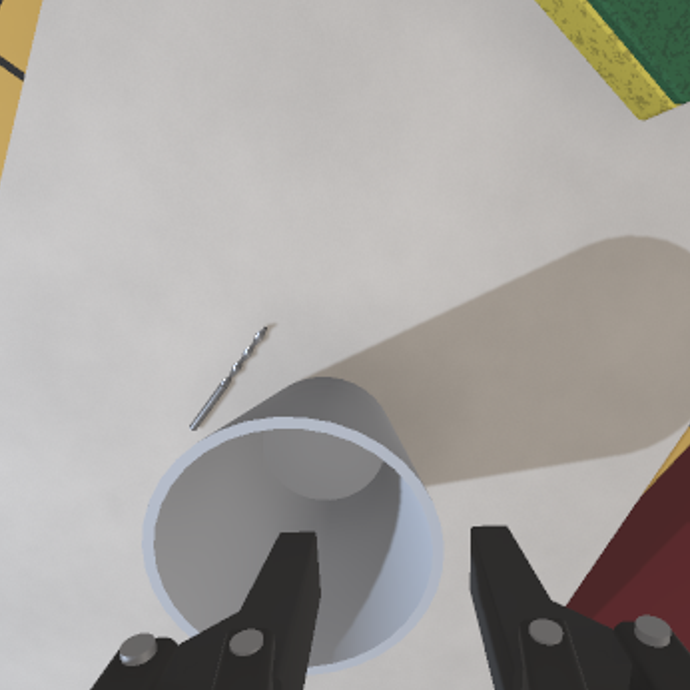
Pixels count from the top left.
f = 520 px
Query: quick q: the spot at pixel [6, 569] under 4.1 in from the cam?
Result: No
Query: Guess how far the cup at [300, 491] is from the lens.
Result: Roughly 8.4 in
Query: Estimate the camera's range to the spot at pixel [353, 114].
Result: Roughly 7.4 in
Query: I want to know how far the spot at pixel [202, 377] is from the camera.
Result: Roughly 8.3 in
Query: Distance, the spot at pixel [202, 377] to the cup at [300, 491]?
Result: Roughly 2.4 in
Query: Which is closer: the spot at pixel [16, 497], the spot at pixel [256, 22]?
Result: The spot at pixel [256, 22]
